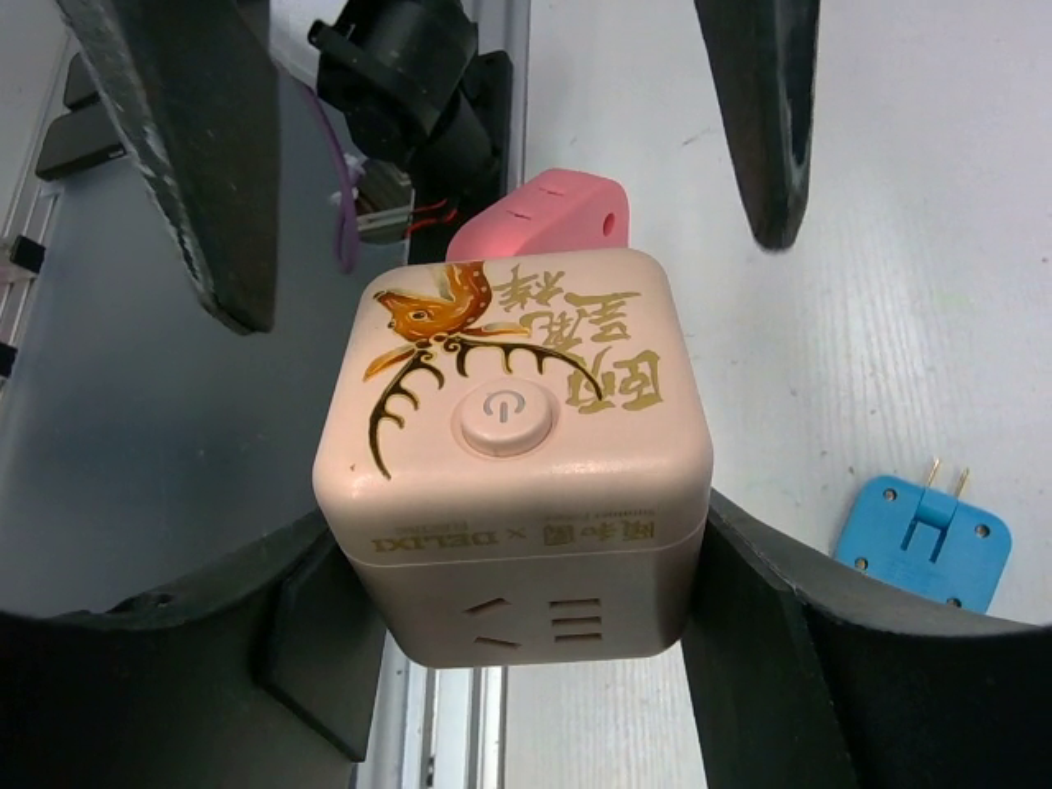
From the camera's viewpoint, the farther of the blue plug near (911, 535) and the white adapter near (513, 467) is the blue plug.
Edge to edge, the white adapter near (513, 467) spans 52 millimetres.
The z-distance from the camera to the pink socket block near (561, 212) is 144 millimetres.
